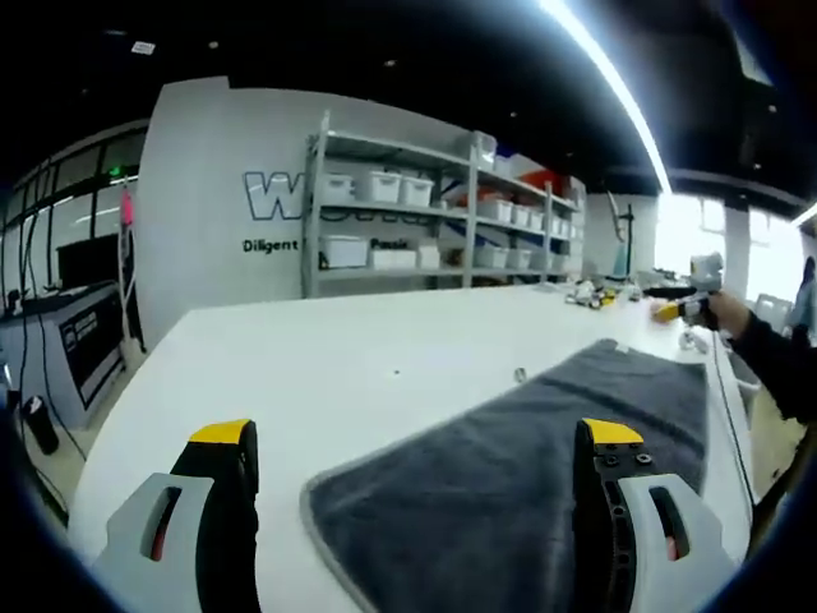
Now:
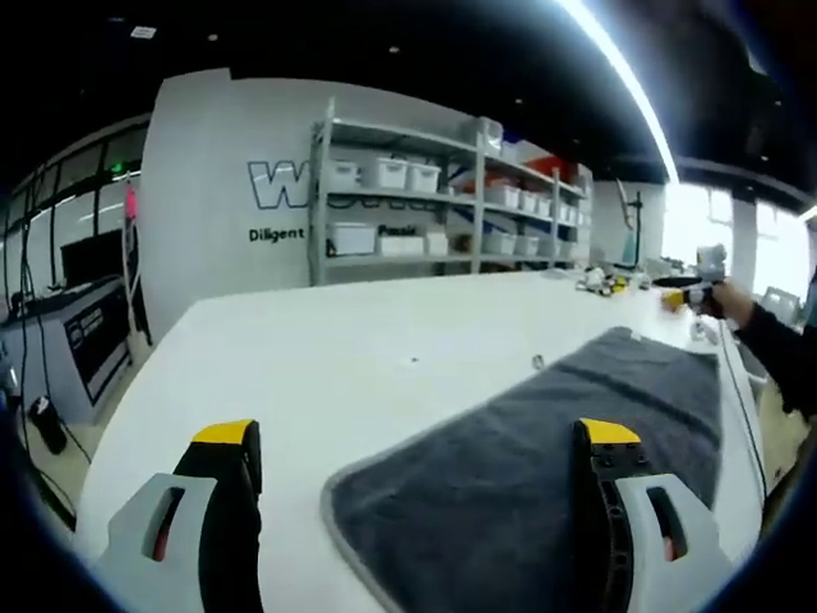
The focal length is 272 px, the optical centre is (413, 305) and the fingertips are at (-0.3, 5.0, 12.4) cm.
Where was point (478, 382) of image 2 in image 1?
[458, 394]
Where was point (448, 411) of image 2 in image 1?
[426, 422]
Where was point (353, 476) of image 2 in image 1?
[331, 479]
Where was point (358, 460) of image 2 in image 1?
[337, 465]
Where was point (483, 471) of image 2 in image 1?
[455, 479]
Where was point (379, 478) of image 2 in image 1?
[355, 482]
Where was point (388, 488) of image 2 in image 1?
[363, 491]
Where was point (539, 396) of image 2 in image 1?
[519, 408]
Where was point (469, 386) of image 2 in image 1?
[449, 398]
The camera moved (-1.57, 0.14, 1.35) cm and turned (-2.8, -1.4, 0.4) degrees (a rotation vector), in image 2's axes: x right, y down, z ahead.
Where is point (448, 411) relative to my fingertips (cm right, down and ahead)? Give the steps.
Match in image 1: (426, 422)
Lens distortion: too large to triangulate
Estimated depth ≈ 29.2 cm
Right of the camera ≈ 4.0 cm
Down from the camera ≈ 12.1 cm
Offset = (right, down, depth) - fingertips = (4.0, 12.1, 29.2) - (-0.3, 5.0, 12.4) = (4.3, 7.1, 16.8) cm
Is that point where the fingertips would close? no
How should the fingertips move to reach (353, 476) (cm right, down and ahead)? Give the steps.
Match in image 1: (331, 479)
Lens distortion: too large to triangulate
Estimated depth ≈ 19.1 cm
Right of the camera ≈ -5.1 cm
Down from the camera ≈ 14.3 cm
Offset = (right, down, depth) - fingertips = (-5.1, 14.3, 19.1) - (-0.3, 5.0, 12.4) = (-4.8, 9.3, 6.7) cm
Is that point where the fingertips would close? no
